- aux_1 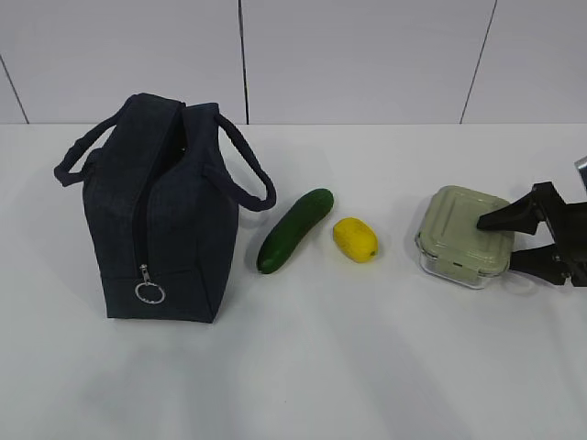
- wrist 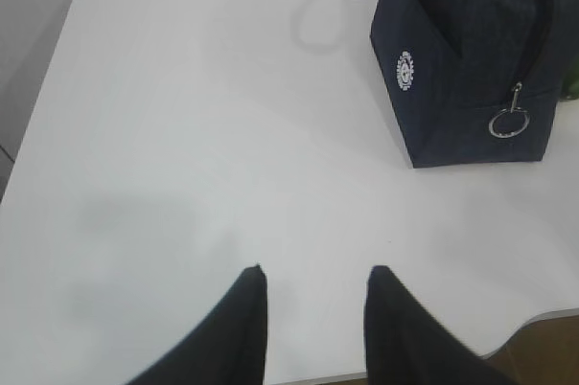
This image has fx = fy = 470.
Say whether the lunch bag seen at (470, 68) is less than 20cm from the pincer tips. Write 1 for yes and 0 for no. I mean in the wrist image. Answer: 0
